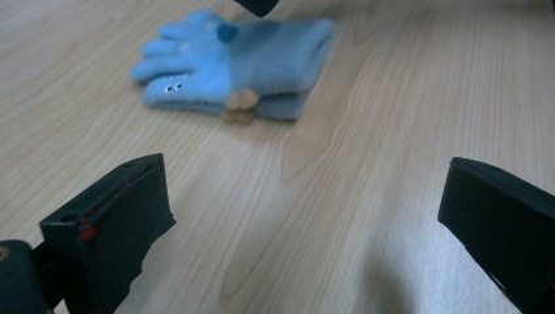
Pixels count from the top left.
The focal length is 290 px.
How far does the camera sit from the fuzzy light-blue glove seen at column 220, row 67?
17.1 cm
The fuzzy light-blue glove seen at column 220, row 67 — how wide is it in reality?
5.9 cm
